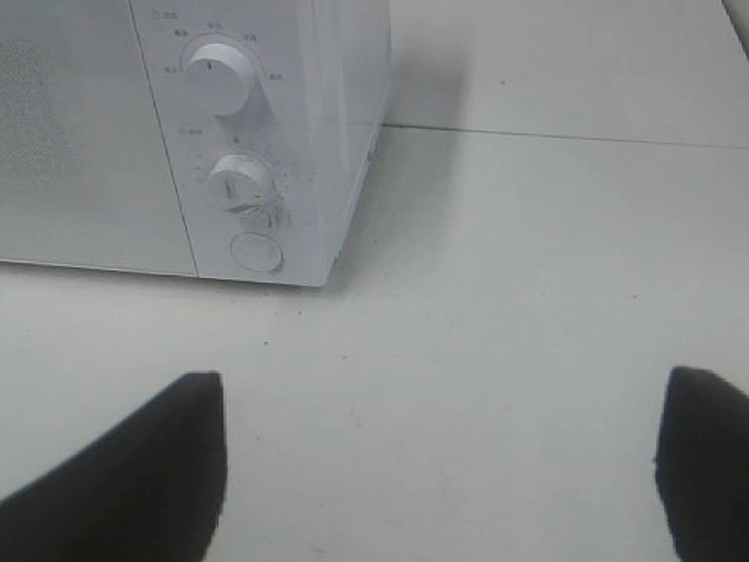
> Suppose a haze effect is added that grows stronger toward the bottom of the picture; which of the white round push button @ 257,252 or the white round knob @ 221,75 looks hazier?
The white round push button.
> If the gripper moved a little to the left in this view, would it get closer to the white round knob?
Yes.
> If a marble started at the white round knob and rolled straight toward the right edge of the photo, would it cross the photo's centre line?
Yes.
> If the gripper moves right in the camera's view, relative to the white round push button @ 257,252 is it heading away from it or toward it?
Away from it.
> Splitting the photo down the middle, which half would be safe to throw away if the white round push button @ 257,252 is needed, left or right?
Right.
